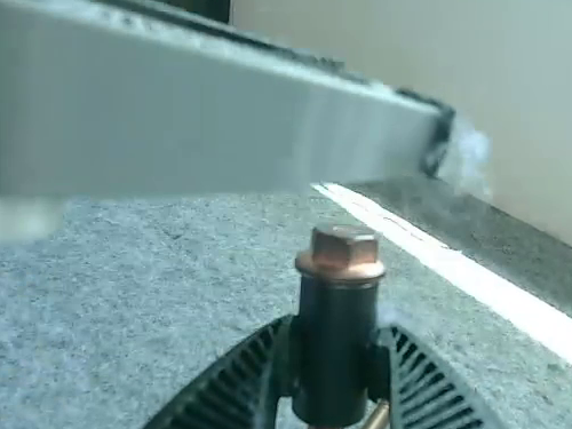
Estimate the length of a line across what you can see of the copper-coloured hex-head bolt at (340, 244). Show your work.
Physical span ≈ 1.2 cm
Edges: (340, 224), (340, 280)
Apparent span = 280 − 224 = 56 px
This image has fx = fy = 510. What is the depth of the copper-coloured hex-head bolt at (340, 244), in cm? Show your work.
Distance = focal length × physical span / apparent span = 510 × 1.2 / 56 = 10.9 cm
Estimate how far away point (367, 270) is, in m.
0.11
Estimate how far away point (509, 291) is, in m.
0.40
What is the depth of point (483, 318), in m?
0.37
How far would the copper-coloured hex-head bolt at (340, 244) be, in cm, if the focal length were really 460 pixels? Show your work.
Distance = focal length × physical span / apparent span = 460 × 1.2 / 56 = 9.9 cm
